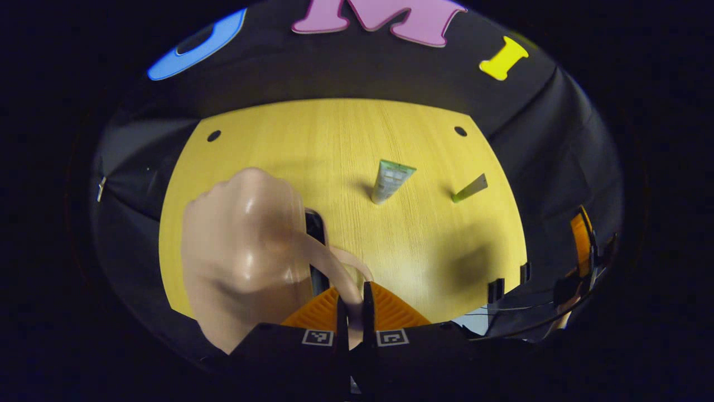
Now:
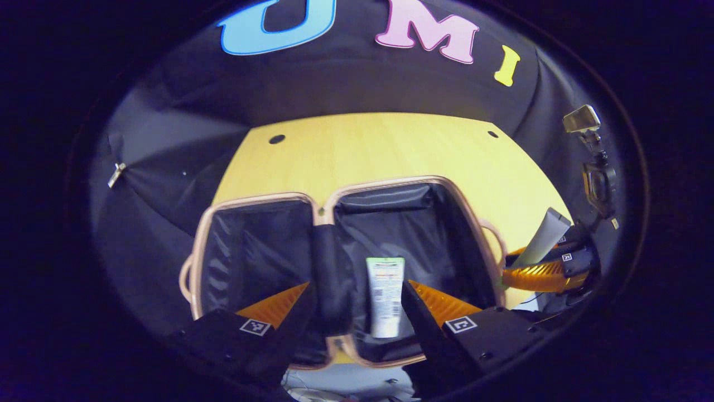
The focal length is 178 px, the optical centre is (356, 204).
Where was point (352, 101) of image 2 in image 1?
[284, 90]
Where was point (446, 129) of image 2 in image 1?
[392, 120]
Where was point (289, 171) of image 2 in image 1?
[214, 172]
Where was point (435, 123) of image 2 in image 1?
[382, 112]
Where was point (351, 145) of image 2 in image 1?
[269, 142]
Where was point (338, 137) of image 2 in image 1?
[263, 131]
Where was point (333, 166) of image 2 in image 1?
[246, 168]
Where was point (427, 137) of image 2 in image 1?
[358, 130]
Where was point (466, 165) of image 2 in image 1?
hidden
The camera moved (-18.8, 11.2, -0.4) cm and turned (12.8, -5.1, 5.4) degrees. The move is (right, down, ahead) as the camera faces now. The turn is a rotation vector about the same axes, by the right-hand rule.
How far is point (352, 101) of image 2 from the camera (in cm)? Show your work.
Same point in image 1: (284, 90)
Lens distortion: too large to triangulate
Depth by eye ~ 48.0 cm
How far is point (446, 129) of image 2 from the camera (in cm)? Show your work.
Same point in image 1: (392, 120)
Lens distortion: too large to triangulate
Depth by eye ~ 52.0 cm
